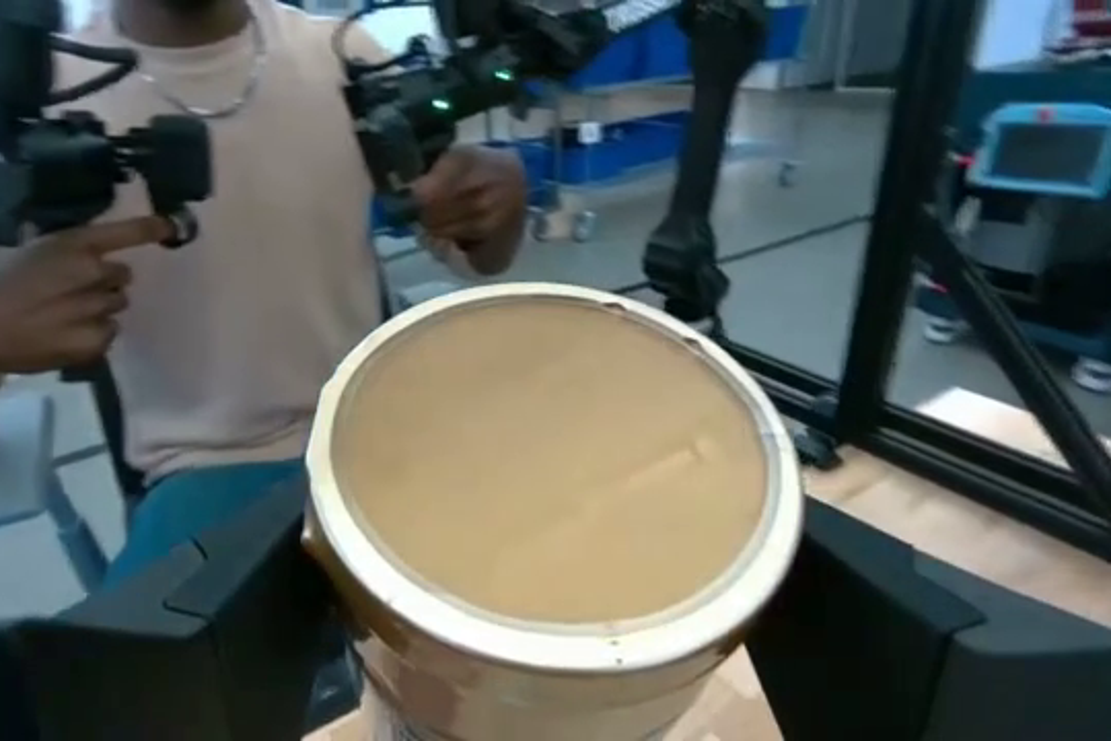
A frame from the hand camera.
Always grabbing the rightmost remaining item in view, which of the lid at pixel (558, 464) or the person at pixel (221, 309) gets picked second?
The person.
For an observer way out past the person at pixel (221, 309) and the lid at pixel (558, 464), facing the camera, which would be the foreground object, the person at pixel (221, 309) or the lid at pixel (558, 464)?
The person.
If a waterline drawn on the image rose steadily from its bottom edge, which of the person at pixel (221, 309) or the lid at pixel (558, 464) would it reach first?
The lid.
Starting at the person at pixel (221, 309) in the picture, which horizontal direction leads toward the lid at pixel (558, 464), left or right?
Right.
